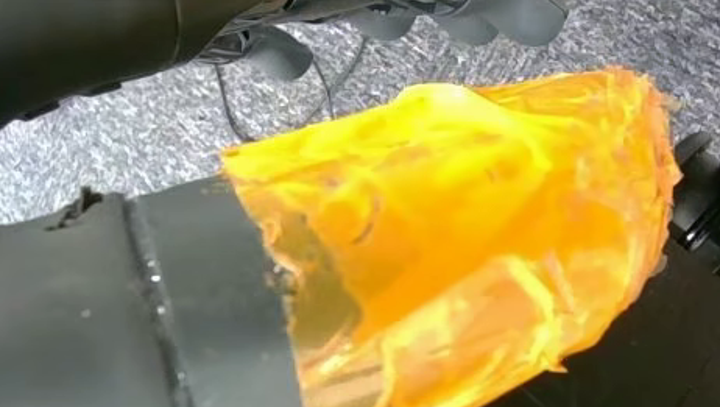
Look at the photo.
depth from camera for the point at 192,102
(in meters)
1.001
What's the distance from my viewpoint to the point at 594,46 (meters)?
0.682
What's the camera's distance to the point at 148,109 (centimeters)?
104.8
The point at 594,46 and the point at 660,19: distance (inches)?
2.6
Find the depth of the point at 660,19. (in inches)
25.5
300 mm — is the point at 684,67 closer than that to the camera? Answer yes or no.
No.
